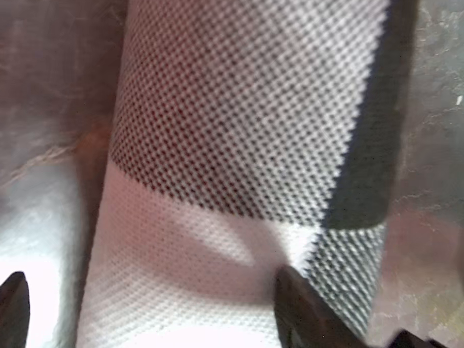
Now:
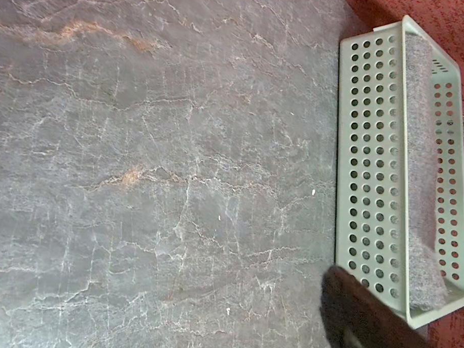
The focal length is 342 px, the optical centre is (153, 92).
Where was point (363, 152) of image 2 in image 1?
out of view
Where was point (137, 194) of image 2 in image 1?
hidden
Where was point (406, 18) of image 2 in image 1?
out of view
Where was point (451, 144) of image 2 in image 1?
out of view
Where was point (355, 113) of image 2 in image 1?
out of view
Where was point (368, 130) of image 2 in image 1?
out of view
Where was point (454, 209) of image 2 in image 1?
out of view
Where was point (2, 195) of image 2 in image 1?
out of view
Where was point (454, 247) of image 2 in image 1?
out of view
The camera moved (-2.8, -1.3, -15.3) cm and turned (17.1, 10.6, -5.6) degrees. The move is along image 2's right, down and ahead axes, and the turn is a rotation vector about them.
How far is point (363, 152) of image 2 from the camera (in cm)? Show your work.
In image 1: out of view, so can't triangulate
Depth ≈ 43.1 cm
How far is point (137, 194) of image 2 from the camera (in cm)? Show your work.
In image 1: hidden, so can't triangulate
Depth ≈ 26.5 cm
